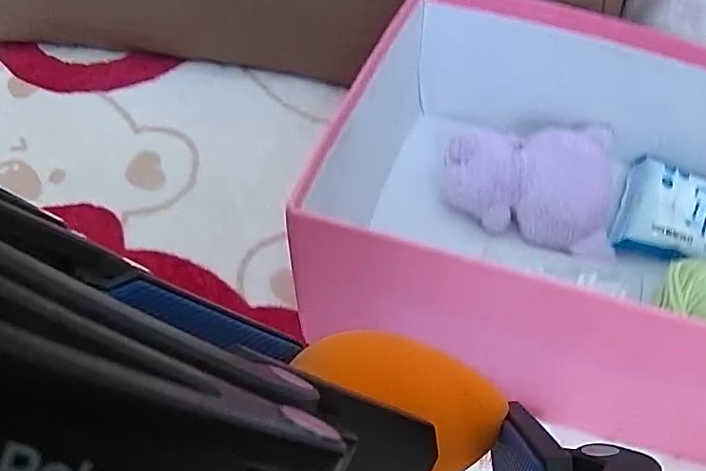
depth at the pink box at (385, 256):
288mm.
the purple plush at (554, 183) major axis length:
104mm.
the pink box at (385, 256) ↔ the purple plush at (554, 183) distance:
153mm.
